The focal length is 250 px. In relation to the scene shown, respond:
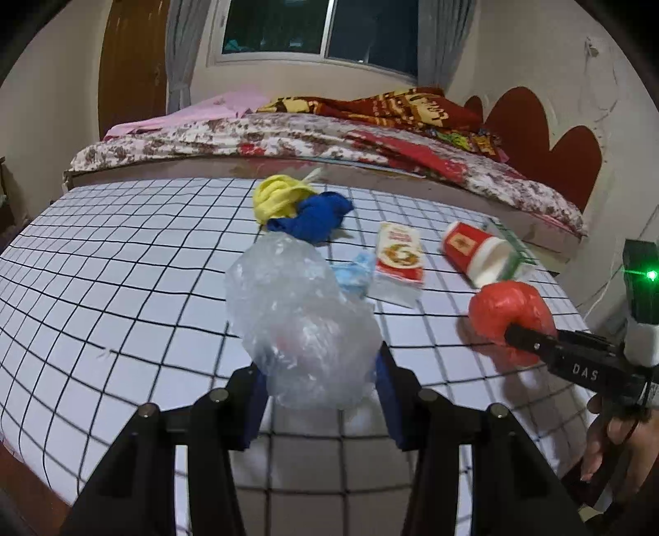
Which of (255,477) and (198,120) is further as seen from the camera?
(198,120)

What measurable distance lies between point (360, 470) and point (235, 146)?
566 mm

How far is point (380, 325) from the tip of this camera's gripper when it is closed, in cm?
10.3

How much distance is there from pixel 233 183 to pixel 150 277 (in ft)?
0.90

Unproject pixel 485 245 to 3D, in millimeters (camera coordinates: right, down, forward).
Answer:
(193, -42, 250)

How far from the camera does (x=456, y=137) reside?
1.07 meters

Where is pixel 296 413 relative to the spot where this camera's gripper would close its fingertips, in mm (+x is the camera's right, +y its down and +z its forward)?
(-16, 52, 19)

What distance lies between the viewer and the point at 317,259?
12.5cm

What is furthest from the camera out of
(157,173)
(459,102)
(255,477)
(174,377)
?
(459,102)

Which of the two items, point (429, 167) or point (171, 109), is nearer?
point (429, 167)

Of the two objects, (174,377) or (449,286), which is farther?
(449,286)

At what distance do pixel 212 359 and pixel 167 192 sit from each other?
1.187 ft

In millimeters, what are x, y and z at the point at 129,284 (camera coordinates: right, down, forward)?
(-202, 3, 207)

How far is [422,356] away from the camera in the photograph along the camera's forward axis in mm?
197

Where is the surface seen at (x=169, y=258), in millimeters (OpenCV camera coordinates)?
(-173, -26, 247)

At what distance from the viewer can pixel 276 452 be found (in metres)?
0.13

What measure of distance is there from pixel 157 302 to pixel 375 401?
0.673 feet

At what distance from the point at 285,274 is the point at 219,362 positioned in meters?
0.10

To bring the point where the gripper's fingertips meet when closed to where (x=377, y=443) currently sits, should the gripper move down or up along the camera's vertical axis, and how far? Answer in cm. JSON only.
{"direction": "down", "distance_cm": 7.2}

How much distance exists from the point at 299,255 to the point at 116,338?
18.2cm

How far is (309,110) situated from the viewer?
1045 mm

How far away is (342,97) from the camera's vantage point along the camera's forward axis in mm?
1501

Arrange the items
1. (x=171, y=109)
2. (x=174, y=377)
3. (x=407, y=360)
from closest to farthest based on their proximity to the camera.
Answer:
1. (x=174, y=377)
2. (x=407, y=360)
3. (x=171, y=109)

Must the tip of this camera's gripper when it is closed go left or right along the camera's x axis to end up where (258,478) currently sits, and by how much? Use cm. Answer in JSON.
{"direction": "left", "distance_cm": 3.7}

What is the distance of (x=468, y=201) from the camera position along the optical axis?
1.778 feet

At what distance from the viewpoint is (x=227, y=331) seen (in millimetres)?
192

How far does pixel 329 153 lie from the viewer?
48.8 cm
